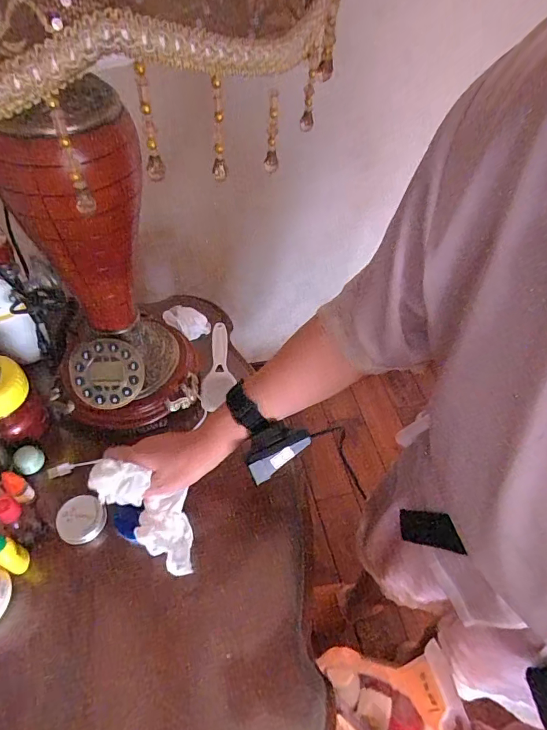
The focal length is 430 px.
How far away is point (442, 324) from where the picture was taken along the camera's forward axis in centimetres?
30.9

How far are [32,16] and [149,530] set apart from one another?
16.65 inches

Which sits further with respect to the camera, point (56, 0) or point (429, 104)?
point (429, 104)

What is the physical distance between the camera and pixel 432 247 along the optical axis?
264mm

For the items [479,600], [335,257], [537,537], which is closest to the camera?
[537,537]

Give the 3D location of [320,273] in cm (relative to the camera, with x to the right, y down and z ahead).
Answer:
(13.8, -27.2, 128.8)

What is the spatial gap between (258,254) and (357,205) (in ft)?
0.948

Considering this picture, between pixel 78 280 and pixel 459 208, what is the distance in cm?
36.4

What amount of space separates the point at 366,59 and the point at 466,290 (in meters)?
0.716

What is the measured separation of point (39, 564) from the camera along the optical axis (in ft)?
1.644

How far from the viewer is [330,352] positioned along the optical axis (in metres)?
0.430

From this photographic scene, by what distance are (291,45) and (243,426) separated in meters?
0.325

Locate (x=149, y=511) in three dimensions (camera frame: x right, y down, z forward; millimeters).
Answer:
(-138, 163, 482)

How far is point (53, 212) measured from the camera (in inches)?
14.44

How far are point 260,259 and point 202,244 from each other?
0.188 metres

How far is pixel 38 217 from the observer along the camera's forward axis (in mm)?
373

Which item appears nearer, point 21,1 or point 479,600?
point 21,1

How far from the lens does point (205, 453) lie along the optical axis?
458 millimetres

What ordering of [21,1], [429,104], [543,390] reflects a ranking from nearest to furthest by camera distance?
[21,1], [543,390], [429,104]

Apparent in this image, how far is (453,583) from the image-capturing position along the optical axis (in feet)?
1.318

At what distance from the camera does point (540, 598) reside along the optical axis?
0.272 m

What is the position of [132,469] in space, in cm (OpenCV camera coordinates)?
(-14.8, 11.0, 45.7)

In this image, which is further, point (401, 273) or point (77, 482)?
point (77, 482)
